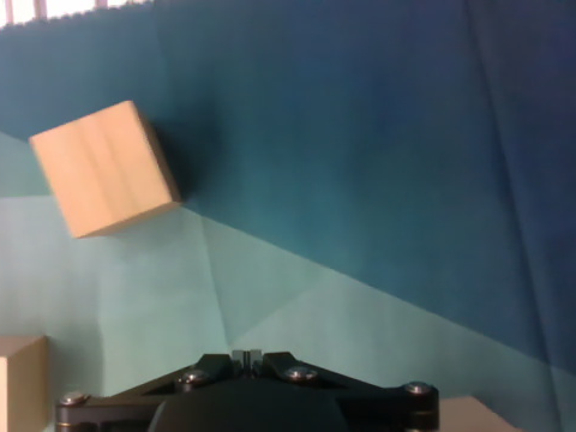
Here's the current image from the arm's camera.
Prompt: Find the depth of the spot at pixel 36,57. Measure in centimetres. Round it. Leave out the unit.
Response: 34

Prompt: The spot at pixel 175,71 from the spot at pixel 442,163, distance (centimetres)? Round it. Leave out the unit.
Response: 19

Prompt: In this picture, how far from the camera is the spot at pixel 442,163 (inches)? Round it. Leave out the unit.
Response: 14

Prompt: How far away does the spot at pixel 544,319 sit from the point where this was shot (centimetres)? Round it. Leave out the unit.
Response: 37

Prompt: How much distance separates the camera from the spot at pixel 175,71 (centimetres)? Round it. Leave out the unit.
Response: 35

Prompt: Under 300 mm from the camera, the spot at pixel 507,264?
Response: No

